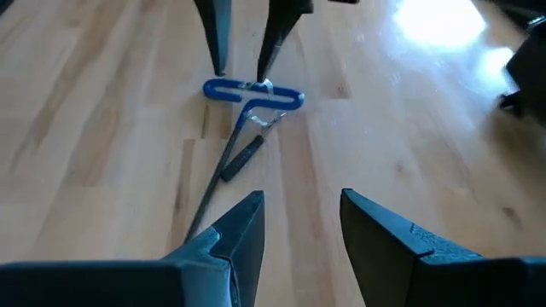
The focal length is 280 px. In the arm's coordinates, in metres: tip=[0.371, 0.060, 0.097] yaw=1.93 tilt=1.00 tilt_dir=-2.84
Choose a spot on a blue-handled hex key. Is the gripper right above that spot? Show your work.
Blue-handled hex key: at (247, 111)
Spot straight below the gripper: (279, 270)
Error right in the image ≈ -0.033 m
Error up in the image ≈ 0.150 m
Image right, in the arm's axes = (cos(yaw), sin(yaw)) = (cos(1.93), sin(1.93)) = (-0.352, 0.936)
Image up, in the arm's axes = (-sin(yaw), cos(yaw)) = (-0.936, -0.352)
Move = error right × image right + error up × image up = -0.033 × (-0.352, 0.936) + 0.150 × (-0.936, -0.352) = (-0.129, -0.084) m
Target = tip + move = (0.371, 0.060) + (-0.129, -0.084) = (0.242, -0.024) m
Distance to move = √((-0.129)² + (-0.084)²) = 0.154 m
Lined up (within 0.02 m)? 0.154 ≥ 0.02, so no
